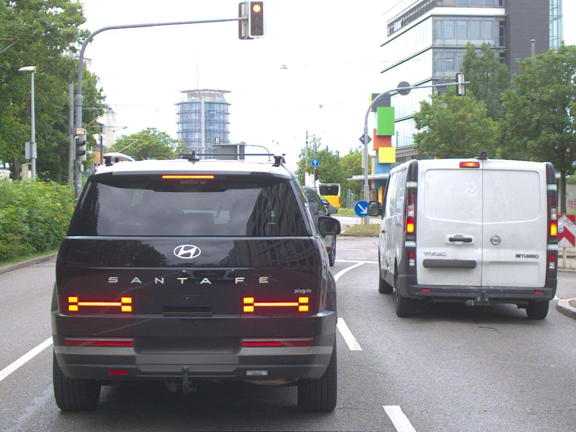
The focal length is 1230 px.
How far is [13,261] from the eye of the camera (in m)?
25.2

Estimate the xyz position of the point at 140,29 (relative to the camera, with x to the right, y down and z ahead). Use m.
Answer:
(-3.94, -4.95, 32.83)

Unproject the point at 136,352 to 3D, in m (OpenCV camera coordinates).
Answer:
(-0.90, 0.81, 7.33)

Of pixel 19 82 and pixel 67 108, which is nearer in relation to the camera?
pixel 19 82

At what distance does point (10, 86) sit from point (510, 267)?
4279cm

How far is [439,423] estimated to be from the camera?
8394mm

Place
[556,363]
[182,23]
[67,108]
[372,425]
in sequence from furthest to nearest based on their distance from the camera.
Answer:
1. [67,108]
2. [182,23]
3. [556,363]
4. [372,425]

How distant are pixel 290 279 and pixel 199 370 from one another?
2.56 ft

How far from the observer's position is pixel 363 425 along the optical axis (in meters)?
8.26

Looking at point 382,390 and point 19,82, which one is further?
point 19,82

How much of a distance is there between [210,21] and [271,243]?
25638 mm

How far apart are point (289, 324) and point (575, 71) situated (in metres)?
64.4

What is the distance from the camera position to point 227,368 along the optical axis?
7343 mm

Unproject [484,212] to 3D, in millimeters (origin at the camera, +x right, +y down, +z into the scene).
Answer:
(2273, -43, 14304)

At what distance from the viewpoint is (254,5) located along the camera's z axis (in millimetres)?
32185

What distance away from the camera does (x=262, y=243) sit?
7381 mm

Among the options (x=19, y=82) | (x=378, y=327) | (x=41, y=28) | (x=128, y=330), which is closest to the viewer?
(x=128, y=330)

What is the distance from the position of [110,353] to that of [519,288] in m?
7.89

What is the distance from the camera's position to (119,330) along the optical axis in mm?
7286

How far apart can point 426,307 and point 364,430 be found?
693 centimetres

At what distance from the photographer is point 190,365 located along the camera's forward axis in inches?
289

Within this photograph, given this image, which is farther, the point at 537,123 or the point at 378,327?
the point at 537,123

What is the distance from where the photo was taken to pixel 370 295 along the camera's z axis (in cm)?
1828
